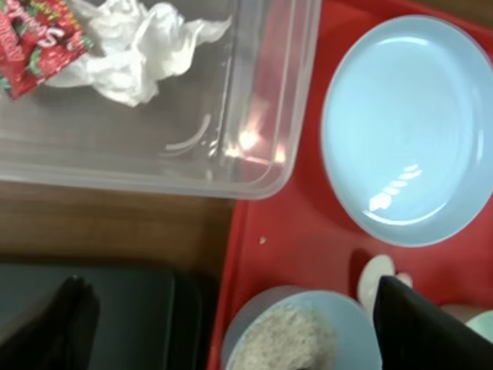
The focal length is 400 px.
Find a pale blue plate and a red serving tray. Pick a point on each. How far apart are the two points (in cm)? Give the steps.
Pale blue plate: pixel (414, 109), depth ≈ 33.9 cm
Red serving tray: pixel (300, 246), depth ≈ 31.1 cm
Offset across the image ≈ 15.0 cm
Depth offset = 33.9 - 31.1 = 2.8 cm
Total distance = sqrt(offset across the image^2 + depth offset^2) = sqrt(15.0^2 + 2.8^2) = 15.3 cm
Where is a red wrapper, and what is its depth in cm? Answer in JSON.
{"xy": [26, 25], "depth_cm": 22.2}
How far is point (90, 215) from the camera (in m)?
0.266
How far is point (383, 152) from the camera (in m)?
0.332
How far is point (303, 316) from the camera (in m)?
0.302
